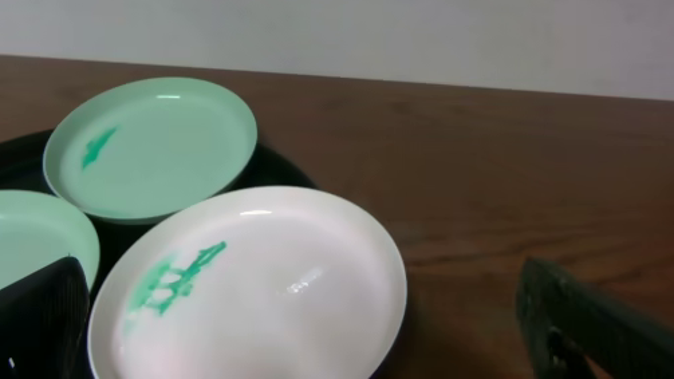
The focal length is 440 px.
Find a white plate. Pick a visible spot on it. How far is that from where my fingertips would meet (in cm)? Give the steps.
Where the fingertips would meet: pixel (292, 295), depth: about 9.5 cm
White plate: pixel (275, 259), depth: about 29.7 cm
Forward = object depth - fingertip depth = 29.7 - 9.5 = 20.2 cm
Right of the fingertips: about -1.2 cm
Down from the fingertips: about 4.9 cm
Straight-line distance = sqrt(forward^2 + right^2 + down^2) = sqrt(20.2^2 + (-1.2)^2 + 4.9^2) = 20.8 cm
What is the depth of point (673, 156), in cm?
44.8
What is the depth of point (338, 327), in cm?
25.1
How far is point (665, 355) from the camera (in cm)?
6.1
